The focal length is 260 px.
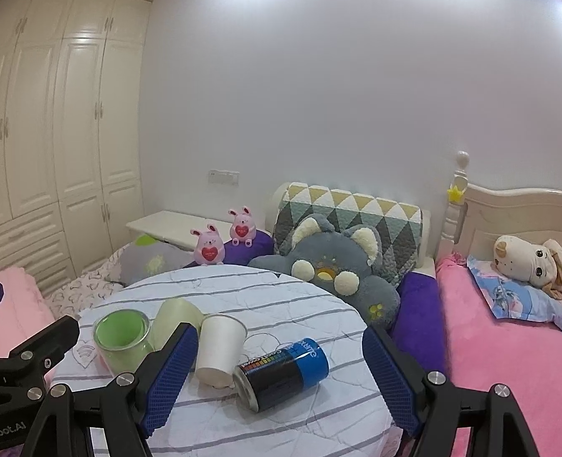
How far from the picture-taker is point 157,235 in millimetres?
1437

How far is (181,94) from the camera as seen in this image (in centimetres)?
154.2

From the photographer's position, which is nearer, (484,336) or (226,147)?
(484,336)

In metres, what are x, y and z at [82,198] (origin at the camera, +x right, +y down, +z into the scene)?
(-1.477, -0.276, 1.498)

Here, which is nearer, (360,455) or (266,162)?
(360,455)

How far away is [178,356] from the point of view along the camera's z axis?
85 millimetres

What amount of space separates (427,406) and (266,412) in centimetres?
27.1

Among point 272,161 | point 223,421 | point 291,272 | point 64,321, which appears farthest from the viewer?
point 272,161

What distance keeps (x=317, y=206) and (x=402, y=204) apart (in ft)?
1.295

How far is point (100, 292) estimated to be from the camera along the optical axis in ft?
3.655

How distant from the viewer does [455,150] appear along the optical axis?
929mm

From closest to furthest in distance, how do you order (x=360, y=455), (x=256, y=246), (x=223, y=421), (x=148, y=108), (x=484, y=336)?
(x=360, y=455), (x=223, y=421), (x=484, y=336), (x=256, y=246), (x=148, y=108)

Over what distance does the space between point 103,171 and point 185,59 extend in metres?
1.034

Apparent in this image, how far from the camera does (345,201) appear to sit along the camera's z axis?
3.734 feet

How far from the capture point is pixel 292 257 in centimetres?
103.8

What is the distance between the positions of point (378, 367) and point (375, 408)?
0.262 metres

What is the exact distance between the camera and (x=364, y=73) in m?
1.019

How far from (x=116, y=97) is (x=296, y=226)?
1.772 meters

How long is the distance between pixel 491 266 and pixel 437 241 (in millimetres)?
309

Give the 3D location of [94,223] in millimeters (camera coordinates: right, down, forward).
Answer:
(-1449, -88, 1625)

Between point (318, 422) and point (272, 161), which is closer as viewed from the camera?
point (318, 422)

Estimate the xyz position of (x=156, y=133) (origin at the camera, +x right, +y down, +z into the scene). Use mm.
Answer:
(-951, -761, 1745)

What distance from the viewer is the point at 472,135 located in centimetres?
86.7
